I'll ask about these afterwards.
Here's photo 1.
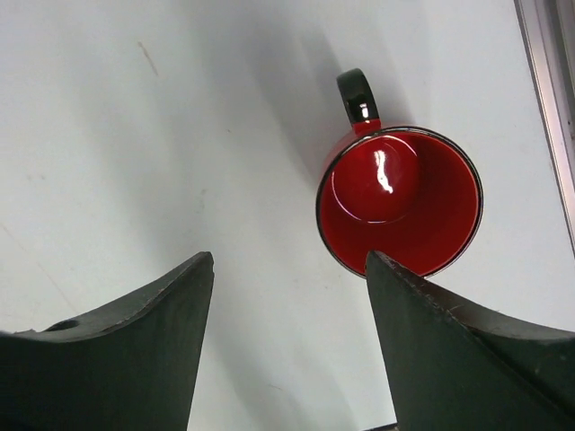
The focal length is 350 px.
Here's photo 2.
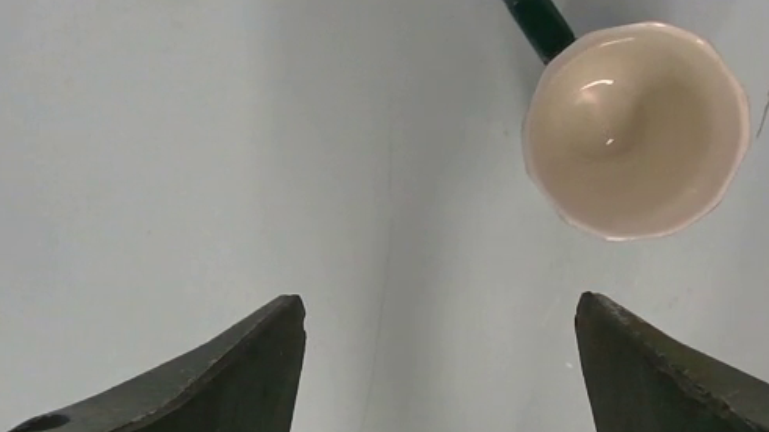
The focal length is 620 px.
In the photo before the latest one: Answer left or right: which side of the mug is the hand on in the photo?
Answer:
left
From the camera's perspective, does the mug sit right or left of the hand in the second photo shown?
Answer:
right
